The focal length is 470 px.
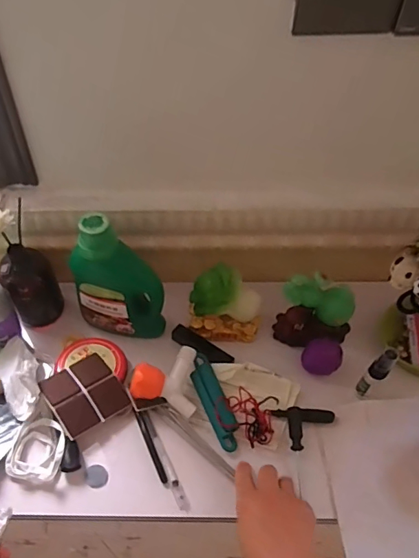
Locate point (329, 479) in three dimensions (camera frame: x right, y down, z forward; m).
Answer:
(0.136, 0.227, 0.509)

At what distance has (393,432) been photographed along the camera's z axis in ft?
1.795

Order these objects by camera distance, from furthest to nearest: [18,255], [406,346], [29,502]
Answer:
1. [406,346]
2. [18,255]
3. [29,502]

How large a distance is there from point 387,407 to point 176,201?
1.180ft

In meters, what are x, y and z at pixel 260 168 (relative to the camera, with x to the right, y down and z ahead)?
(0.058, -0.122, 0.623)

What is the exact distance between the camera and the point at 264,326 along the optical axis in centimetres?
63.8

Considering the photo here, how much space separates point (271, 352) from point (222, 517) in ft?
0.736

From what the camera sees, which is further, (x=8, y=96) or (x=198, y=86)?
(x=198, y=86)

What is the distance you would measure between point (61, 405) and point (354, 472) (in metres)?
0.344

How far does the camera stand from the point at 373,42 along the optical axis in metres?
0.577

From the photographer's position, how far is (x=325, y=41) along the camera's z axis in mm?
596

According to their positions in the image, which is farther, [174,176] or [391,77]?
[174,176]

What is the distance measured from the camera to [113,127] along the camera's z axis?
620 millimetres

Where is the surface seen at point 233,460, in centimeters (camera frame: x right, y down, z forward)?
(2.8, 21.2, 52.1)

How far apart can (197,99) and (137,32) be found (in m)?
0.093

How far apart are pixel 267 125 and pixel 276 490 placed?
0.419 metres

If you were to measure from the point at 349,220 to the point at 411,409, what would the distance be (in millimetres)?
240

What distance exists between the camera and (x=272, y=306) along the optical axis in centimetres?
63.4

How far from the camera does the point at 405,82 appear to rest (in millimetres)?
568

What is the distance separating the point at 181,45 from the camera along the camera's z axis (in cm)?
60.6

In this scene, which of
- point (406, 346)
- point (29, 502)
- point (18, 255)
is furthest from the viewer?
point (406, 346)

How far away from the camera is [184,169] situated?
633mm
